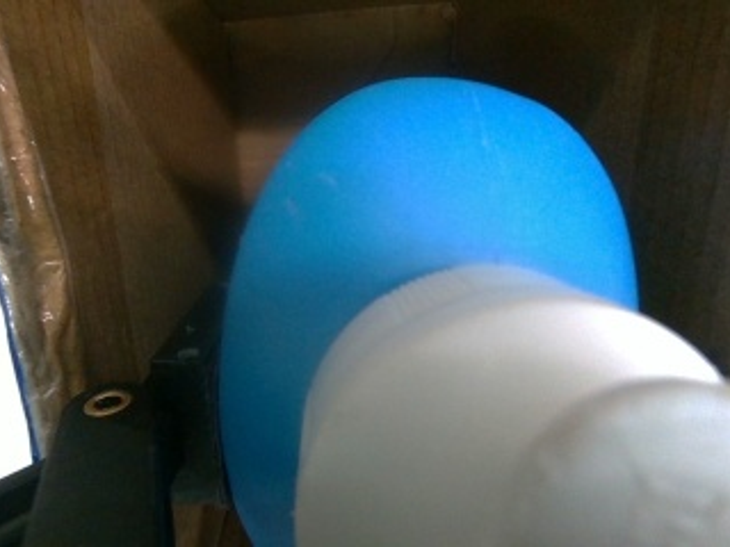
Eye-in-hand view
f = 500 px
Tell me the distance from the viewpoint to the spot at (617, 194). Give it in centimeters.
roughly 9.2 cm
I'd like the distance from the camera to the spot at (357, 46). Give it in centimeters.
roughly 20.2 cm
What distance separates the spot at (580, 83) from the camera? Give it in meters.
roughly 0.104 m
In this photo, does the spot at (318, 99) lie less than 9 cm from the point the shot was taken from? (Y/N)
N
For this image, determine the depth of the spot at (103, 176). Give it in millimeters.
roughly 77 mm
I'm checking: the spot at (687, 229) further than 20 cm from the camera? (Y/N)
N
